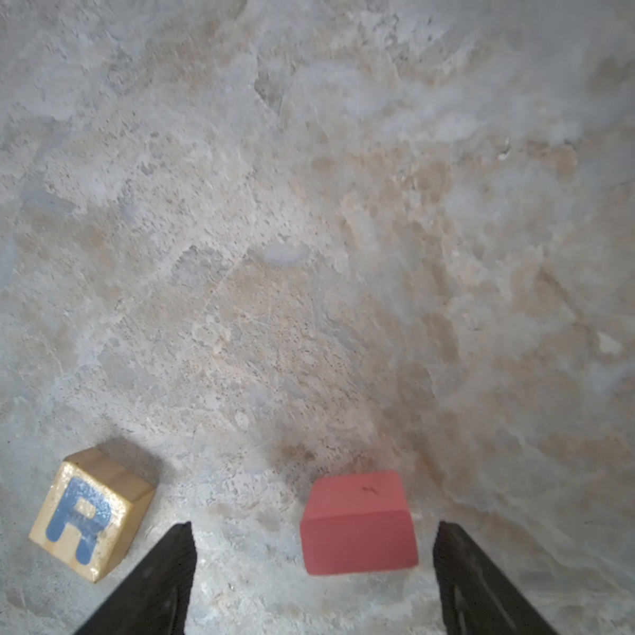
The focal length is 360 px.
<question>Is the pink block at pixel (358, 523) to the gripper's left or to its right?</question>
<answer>right</answer>
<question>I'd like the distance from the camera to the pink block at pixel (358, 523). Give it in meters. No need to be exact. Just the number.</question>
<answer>0.10</answer>
